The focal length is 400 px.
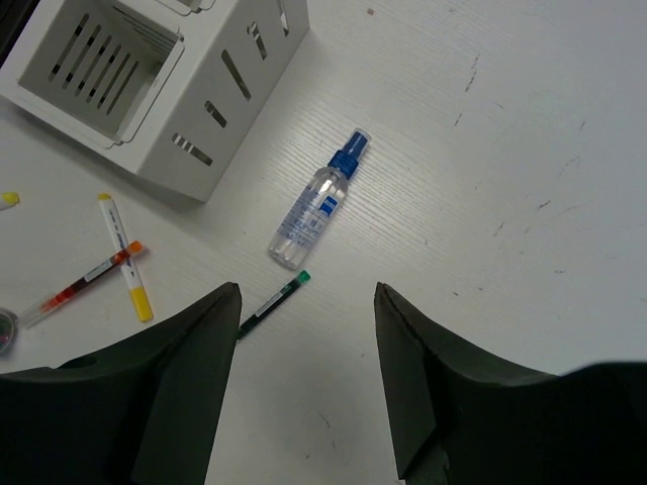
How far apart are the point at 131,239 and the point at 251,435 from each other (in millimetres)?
209

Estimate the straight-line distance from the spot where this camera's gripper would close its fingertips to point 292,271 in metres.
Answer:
0.205

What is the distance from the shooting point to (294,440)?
13.81 inches

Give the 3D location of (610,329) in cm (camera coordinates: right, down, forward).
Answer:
(24.9, 7.1, 34.1)

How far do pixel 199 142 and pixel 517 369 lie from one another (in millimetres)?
266

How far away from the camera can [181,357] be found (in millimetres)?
88

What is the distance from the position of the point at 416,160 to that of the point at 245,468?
31.5cm

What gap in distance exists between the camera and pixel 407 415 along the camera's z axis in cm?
9.4

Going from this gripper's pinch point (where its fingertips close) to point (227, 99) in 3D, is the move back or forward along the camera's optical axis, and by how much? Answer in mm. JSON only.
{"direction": "forward", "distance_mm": 139}

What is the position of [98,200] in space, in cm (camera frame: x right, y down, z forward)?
(-20.5, -4.4, 35.8)

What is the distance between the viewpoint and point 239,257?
35.7 cm

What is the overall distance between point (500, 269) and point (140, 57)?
35.3cm

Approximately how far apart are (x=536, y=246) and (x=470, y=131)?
116 millimetres

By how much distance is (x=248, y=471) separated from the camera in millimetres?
352

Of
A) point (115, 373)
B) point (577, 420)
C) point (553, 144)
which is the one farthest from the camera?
point (553, 144)

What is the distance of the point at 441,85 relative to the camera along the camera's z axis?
35.3 cm

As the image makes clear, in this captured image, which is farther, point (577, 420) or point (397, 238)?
point (397, 238)

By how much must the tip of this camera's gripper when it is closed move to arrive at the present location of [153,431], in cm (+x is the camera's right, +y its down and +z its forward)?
(-2.6, 1.8, -7.5)

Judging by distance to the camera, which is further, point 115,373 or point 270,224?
point 270,224

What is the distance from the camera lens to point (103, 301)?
36.2 cm

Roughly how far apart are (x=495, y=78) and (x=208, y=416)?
36.4 centimetres

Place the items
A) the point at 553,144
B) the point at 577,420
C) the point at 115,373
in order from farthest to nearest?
the point at 553,144 → the point at 115,373 → the point at 577,420

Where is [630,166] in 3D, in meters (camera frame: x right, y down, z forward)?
(0.269, -0.072, 0.344)

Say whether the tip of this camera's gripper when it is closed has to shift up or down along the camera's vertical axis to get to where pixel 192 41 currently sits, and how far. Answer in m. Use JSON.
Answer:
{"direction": "up", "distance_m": 0.139}

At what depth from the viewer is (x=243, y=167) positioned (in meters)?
0.360

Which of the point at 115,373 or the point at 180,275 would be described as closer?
the point at 115,373

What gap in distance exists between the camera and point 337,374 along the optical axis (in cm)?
35.0
